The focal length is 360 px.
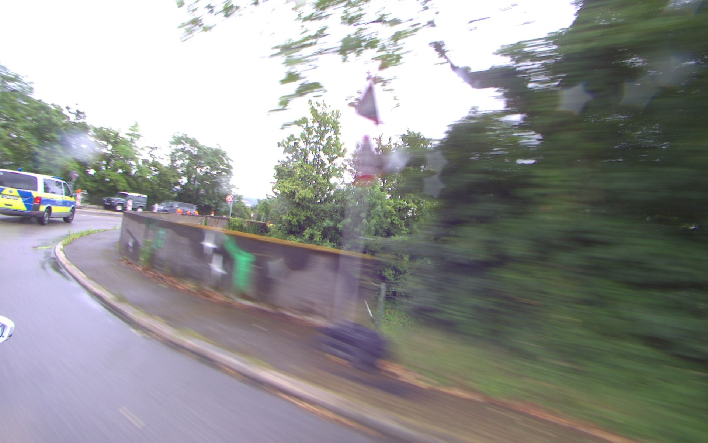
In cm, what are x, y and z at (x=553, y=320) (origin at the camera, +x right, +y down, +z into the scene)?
(238, 102, 437)

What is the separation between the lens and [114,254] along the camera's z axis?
9.49 metres

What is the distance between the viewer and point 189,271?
6.70m

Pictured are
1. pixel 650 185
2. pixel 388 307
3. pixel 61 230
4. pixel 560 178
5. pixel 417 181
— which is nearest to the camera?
pixel 650 185

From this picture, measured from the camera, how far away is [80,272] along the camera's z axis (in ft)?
23.0

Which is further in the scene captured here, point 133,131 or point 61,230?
point 133,131

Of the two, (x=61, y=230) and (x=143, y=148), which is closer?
(x=61, y=230)

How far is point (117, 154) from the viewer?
130 feet

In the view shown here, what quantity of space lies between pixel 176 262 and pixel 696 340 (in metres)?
7.75

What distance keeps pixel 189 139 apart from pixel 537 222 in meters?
49.1

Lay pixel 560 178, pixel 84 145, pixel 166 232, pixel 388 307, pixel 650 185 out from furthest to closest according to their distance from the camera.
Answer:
pixel 84 145 → pixel 388 307 → pixel 166 232 → pixel 560 178 → pixel 650 185

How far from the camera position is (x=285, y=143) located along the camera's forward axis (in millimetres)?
35751

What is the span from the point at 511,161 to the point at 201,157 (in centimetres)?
4743

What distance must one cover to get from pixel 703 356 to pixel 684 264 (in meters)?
1.00

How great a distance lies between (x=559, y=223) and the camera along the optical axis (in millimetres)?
4399

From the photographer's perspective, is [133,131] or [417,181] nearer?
[417,181]

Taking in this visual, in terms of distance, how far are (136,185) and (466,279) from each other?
145ft

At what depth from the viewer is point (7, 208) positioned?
13559 millimetres

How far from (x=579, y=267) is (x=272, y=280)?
4.19m

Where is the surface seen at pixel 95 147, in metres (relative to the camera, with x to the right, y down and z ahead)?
(-28.59, -8.86, 39.99)

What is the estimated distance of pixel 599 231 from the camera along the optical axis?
416cm

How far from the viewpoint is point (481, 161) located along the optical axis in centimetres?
465

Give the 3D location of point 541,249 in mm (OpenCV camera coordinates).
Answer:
(2278, 217, 4446)
